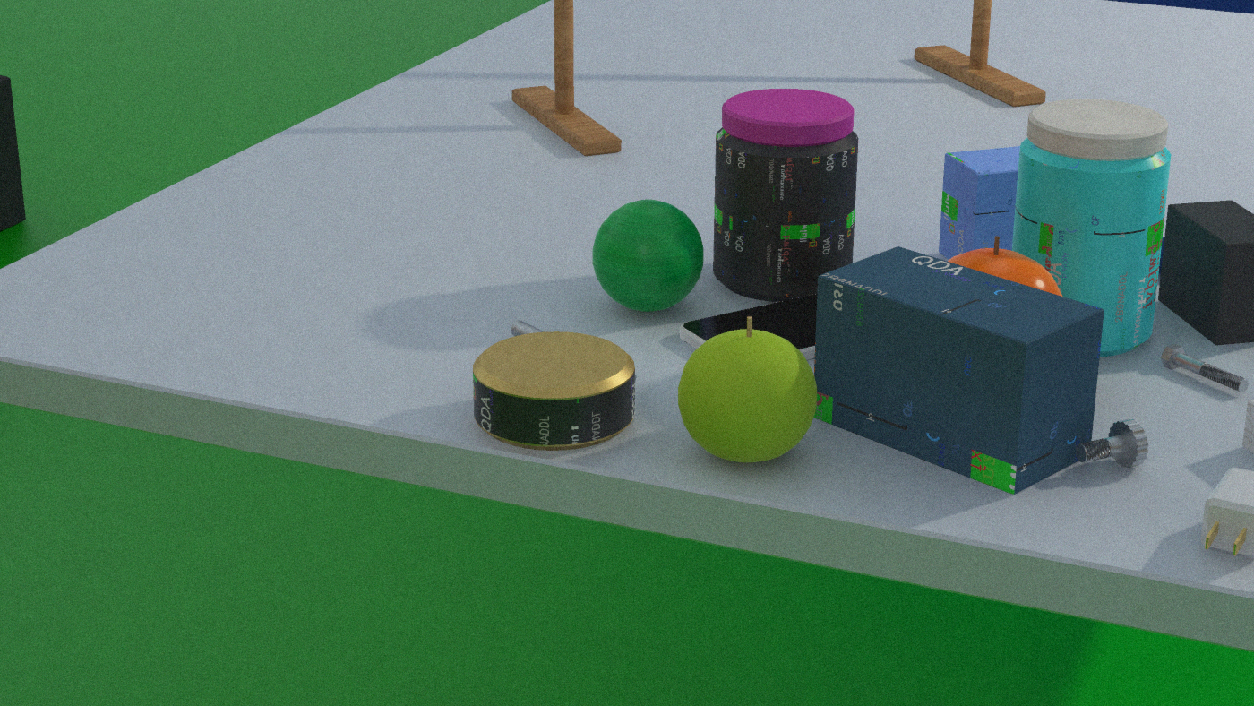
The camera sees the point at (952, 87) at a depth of 1.74 m.
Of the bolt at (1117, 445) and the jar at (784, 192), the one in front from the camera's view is the bolt.
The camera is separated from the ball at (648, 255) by 1.22 m.
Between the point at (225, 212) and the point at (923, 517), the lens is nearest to the point at (923, 517).
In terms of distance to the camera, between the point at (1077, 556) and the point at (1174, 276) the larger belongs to the point at (1174, 276).
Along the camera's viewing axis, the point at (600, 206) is 1.45 m out.
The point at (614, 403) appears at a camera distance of 1.08 m.
